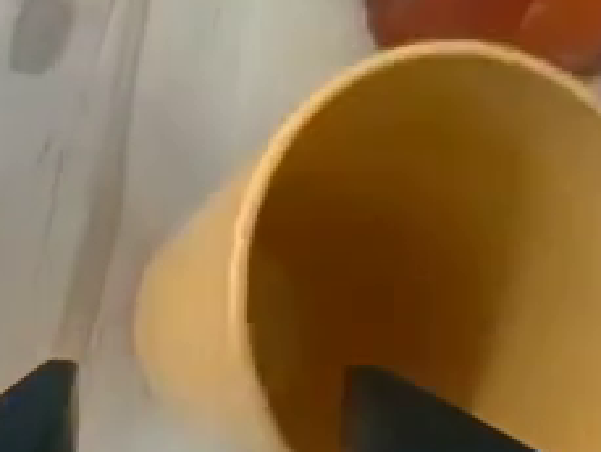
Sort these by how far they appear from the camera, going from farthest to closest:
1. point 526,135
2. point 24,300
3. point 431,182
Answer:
1. point 24,300
2. point 431,182
3. point 526,135

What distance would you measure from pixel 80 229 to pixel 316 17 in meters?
0.106

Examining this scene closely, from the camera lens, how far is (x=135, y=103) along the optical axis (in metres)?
0.253

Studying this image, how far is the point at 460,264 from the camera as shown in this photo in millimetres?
199

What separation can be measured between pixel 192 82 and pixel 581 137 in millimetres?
132

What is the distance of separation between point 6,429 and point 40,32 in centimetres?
18.7

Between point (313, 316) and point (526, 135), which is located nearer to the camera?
point (526, 135)

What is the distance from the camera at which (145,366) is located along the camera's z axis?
23.7cm

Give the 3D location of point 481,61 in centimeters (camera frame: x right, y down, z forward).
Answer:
(2.9, -2.7, 15.1)

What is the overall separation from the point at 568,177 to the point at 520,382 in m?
0.044

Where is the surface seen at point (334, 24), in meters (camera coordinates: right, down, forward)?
(0.010, -0.065, 0.286)

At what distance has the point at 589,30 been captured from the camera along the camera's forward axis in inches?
8.59

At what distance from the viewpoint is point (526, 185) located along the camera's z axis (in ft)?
0.574

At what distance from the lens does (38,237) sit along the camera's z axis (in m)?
0.235

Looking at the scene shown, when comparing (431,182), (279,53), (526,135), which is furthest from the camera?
(279,53)

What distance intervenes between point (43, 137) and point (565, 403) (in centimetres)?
15.3

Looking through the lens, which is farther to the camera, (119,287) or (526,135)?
(119,287)

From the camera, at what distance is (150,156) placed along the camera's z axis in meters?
0.253

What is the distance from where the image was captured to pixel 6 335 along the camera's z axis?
0.227 metres

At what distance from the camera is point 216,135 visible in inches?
10.35

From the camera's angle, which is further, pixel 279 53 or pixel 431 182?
pixel 279 53

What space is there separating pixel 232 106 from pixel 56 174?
6.0 cm

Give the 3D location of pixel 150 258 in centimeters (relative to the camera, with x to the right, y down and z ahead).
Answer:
(-4.5, 1.0, 24.8)
